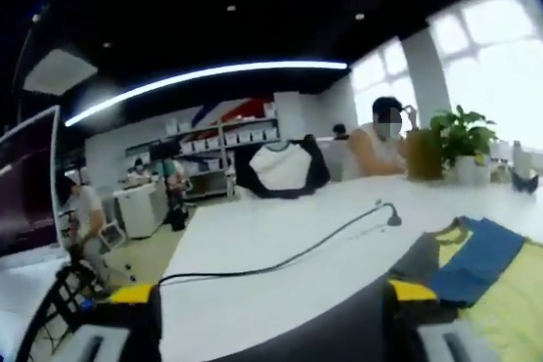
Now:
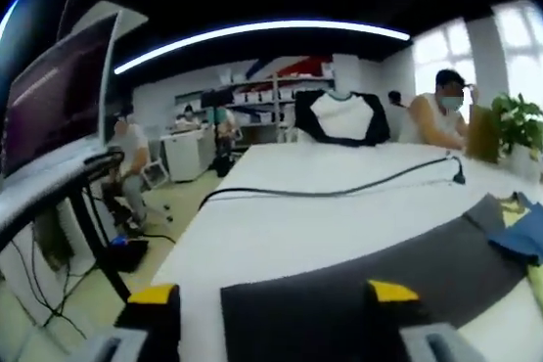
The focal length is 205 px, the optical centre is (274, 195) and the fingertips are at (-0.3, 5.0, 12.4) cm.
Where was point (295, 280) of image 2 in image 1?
[243, 355]
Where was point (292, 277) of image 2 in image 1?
[239, 353]
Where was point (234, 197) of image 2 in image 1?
[183, 281]
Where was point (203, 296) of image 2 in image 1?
out of view
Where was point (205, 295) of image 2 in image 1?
out of view
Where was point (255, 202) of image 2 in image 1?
[202, 284]
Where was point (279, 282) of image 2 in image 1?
[229, 358]
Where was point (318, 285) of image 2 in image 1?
[261, 357]
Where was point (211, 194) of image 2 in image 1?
[162, 279]
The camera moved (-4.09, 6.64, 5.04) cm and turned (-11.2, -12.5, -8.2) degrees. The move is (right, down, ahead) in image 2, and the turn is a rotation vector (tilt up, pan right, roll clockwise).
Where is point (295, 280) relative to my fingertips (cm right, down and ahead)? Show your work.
Same point in image 1: (243, 355)
Lens distortion: too large to triangulate
Estimated depth ≈ 15.7 cm
Right of the camera ≈ 1.8 cm
Down from the camera ≈ 6.9 cm
Offset = (right, down, depth) - fingertips = (1.8, 6.9, 15.7) - (-0.3, 5.0, 12.4) = (2.1, 1.9, 3.3) cm
Between the fingers? no
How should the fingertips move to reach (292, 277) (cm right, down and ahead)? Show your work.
Same point in image 1: (239, 353)
Lens distortion: too large to triangulate
Estimated depth ≈ 16.0 cm
Right of the camera ≈ 1.5 cm
Down from the camera ≈ 6.8 cm
Offset = (right, down, depth) - fingertips = (1.5, 6.8, 16.0) - (-0.3, 5.0, 12.4) = (1.8, 1.8, 3.6) cm
Between the fingers? no
